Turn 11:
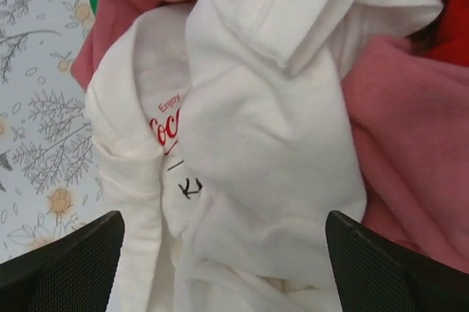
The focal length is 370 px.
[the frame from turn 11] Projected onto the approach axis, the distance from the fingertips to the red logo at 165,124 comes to 5.8 centimeters.
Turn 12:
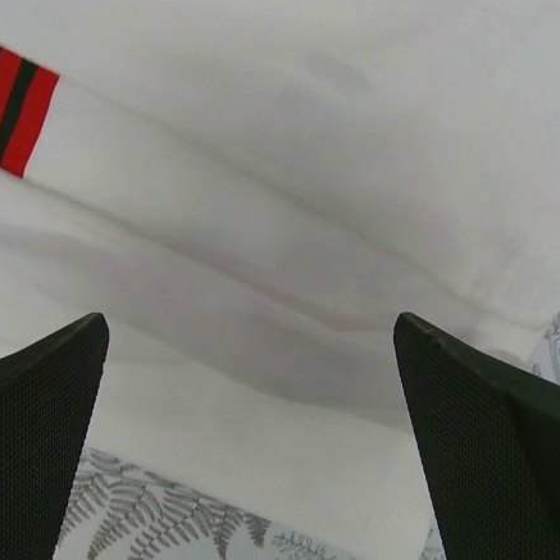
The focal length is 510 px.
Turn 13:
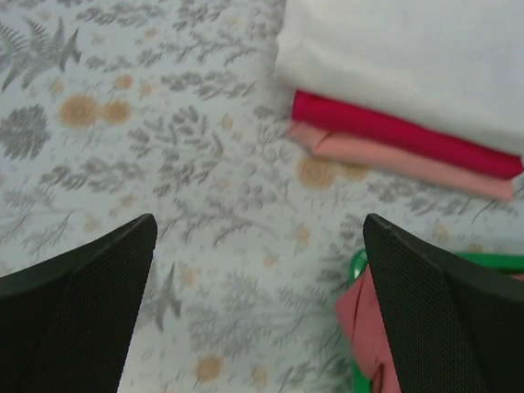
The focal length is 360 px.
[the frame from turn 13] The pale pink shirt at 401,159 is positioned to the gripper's right.
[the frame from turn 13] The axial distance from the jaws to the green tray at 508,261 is 5.3 centimeters.
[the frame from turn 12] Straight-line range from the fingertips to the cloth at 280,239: 6.3 centimeters.
